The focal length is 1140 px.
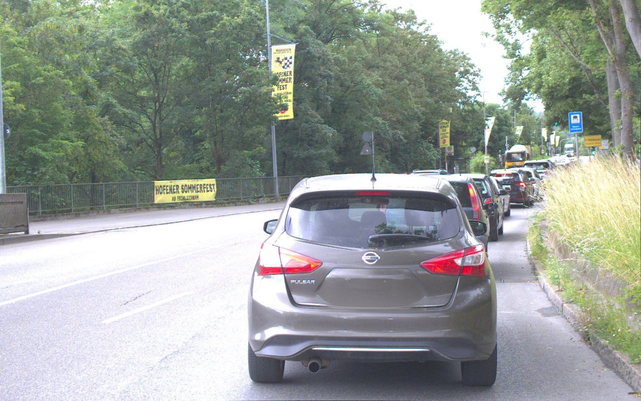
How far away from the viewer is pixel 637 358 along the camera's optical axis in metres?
8.38

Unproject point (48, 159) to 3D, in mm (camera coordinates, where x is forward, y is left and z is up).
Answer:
(38888, 9186, 1241)

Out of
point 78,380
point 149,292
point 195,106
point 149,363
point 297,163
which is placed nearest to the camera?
point 78,380

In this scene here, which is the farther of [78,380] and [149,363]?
[149,363]

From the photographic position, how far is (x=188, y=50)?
51118 mm

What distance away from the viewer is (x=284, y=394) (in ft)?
26.3

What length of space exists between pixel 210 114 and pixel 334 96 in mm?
12543

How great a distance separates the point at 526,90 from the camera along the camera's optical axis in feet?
243

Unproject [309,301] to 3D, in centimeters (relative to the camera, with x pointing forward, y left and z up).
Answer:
(765, 6, -70)

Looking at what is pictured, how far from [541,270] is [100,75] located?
2997cm

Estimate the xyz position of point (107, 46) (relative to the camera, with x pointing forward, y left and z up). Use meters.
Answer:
(48.25, 8.91, 6.26)

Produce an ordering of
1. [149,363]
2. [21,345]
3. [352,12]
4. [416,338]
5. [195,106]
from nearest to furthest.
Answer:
[416,338]
[149,363]
[21,345]
[195,106]
[352,12]

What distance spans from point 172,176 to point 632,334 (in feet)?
144

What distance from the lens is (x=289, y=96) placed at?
52130 mm

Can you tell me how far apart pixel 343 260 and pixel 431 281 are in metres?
0.60

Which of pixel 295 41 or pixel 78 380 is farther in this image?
pixel 295 41

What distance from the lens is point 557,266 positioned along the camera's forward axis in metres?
15.9

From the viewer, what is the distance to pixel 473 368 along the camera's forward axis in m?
7.52

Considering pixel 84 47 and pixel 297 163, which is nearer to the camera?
pixel 84 47

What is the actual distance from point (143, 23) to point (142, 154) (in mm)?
5907

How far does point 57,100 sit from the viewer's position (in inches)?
1624

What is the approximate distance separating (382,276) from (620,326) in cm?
304

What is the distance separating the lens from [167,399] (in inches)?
306
